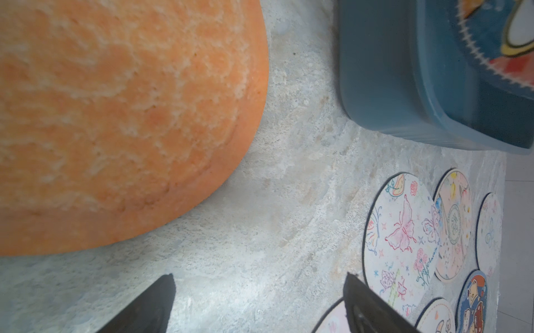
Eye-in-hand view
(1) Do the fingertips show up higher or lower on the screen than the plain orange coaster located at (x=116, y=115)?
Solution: The fingertips are lower in the picture.
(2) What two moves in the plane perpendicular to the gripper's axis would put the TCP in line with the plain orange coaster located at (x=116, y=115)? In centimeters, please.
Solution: Move the gripper 7.1 centimeters to the left and 7.0 centimeters up.
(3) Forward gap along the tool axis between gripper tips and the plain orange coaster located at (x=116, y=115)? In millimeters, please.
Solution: 30 millimeters ahead.
